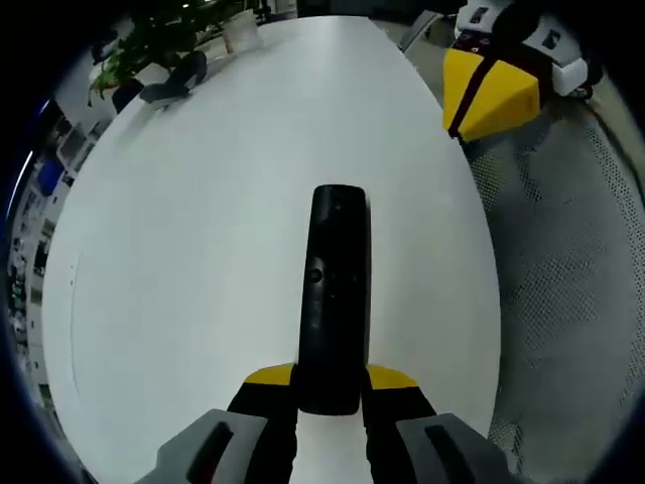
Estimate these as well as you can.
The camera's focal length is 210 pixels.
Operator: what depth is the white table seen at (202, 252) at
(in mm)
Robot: 153 millimeters
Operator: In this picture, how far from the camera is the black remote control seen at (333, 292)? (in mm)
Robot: 117 millimeters
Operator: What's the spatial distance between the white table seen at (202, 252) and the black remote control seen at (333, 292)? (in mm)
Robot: 116 millimeters
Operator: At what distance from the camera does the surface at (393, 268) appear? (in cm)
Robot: 14.4 centimeters
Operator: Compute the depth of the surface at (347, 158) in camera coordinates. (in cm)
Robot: 17.5 centimeters
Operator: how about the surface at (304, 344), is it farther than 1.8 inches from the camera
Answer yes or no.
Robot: yes
